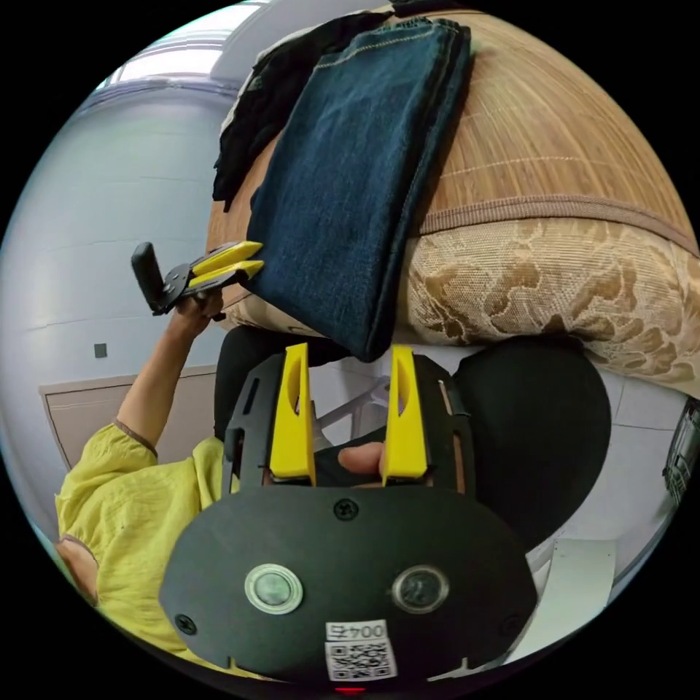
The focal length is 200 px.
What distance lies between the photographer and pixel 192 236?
145.9 cm

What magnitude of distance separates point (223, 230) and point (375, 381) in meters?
1.037

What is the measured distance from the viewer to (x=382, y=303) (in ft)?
0.625

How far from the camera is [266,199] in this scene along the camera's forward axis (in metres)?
0.257

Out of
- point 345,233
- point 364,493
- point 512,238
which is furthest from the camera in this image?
point 345,233

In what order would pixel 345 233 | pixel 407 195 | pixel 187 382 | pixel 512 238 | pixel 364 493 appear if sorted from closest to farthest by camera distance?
pixel 364 493, pixel 512 238, pixel 407 195, pixel 345 233, pixel 187 382

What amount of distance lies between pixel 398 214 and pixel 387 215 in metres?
0.011

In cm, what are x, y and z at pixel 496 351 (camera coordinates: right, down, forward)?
(15.6, -0.4, 17.9)

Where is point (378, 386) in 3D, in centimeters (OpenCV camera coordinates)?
(15.5, 15.6, 99.8)

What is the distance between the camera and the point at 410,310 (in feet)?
0.719

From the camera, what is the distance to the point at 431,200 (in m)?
0.153

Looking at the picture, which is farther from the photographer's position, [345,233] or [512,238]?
[345,233]

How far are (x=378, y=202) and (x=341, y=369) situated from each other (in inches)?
44.41

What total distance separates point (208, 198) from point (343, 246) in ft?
7.877

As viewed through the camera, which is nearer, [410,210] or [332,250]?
[410,210]

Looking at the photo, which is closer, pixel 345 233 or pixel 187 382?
pixel 345 233

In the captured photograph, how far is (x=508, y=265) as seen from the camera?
4.84 inches

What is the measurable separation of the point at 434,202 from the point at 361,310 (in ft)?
0.430

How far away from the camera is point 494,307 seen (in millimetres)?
152

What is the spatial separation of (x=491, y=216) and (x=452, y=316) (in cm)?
10.6

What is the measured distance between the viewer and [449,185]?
138mm

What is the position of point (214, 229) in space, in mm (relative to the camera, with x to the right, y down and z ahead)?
(-680, -642, 797)

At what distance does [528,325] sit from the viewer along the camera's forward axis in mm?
139
